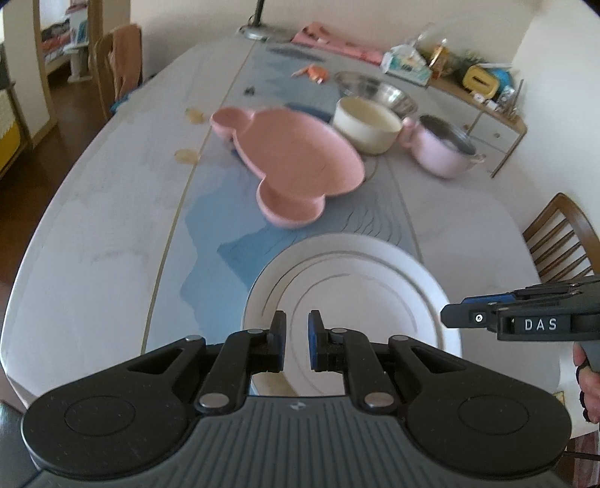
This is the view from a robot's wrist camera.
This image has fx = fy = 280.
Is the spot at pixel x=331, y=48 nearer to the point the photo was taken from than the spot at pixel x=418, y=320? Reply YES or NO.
NO
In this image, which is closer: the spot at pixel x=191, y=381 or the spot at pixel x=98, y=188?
the spot at pixel x=191, y=381
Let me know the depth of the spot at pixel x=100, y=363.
18.4cm
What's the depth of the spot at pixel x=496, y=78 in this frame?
93.4cm
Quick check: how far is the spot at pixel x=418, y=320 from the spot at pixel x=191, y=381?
25.0cm
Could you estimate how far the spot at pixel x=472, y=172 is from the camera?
52.7cm
